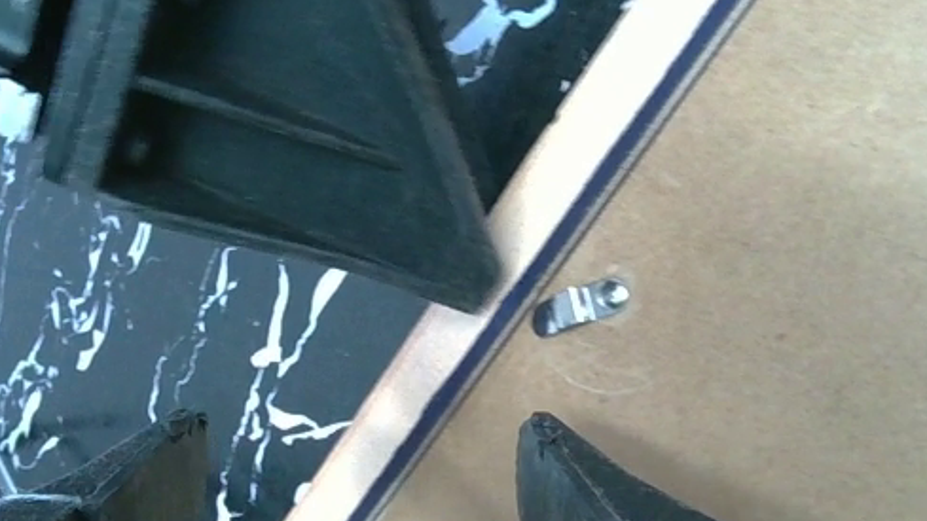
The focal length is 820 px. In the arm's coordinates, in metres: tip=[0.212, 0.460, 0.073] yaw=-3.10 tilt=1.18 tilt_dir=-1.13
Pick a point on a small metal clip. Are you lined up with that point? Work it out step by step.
Small metal clip: pixel (588, 302)
Going straight down, the gripper lands at: (496, 434)
Gap right in the picture: about 0.024 m
Gap up in the picture: about 0.027 m
Picture right, in the arm's axes = (cos(yaw), sin(yaw)) = (cos(-3.10), sin(-3.10)) = (-0.999, -0.042)
Picture up, in the arm's axes = (-sin(yaw), cos(yaw)) = (0.042, -0.999)
Move = gap right * picture right + gap up * picture up = 0.024 * (-0.999, -0.042) + 0.027 * (0.042, -0.999) = (-0.023, -0.028) m
New position = tip + move = (0.212, 0.460) + (-0.023, -0.028) = (0.189, 0.432) m
Length of the move = sqrt((-0.023)^2 + (-0.028)^2) = 0.036 m
Lined up (within 0.02 m)? 0.036 >= 0.02, so no
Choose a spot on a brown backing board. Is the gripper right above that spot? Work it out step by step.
Brown backing board: pixel (890, 372)
Going straight down, the gripper lands at: (496, 434)
Gap right in the picture: about 0.077 m
Gap up in the picture: about 0.009 m
Picture right, in the arm's axes = (cos(yaw), sin(yaw)) = (cos(-3.10), sin(-3.10)) = (-0.999, -0.042)
Picture up, in the arm's axes = (-sin(yaw), cos(yaw)) = (0.042, -0.999)
Move = gap right * picture right + gap up * picture up = 0.077 * (-0.999, -0.042) + 0.009 * (0.042, -0.999) = (-0.077, -0.012) m
New position = tip + move = (0.212, 0.460) + (-0.077, -0.012) = (0.135, 0.448) m
Length of the move = sqrt((-0.077)^2 + (-0.012)^2) = 0.078 m
Lined up (within 0.02 m)? 0.078 >= 0.02, so no
